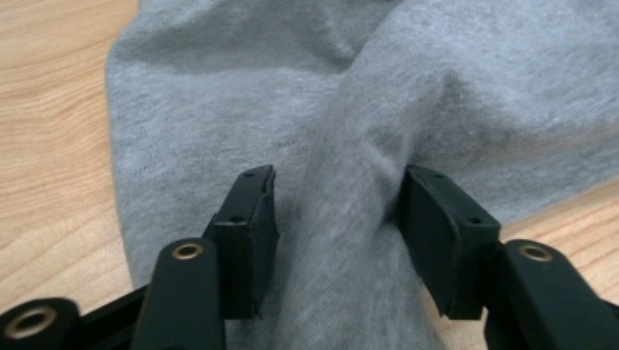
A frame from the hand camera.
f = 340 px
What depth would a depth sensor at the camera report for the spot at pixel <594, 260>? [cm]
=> 10.7 cm
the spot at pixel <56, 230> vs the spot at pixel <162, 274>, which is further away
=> The spot at pixel <56, 230>
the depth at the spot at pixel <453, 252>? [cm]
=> 7.1 cm
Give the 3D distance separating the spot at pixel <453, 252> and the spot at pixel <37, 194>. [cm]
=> 13.6 cm
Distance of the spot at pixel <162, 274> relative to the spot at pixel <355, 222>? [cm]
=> 4.5 cm
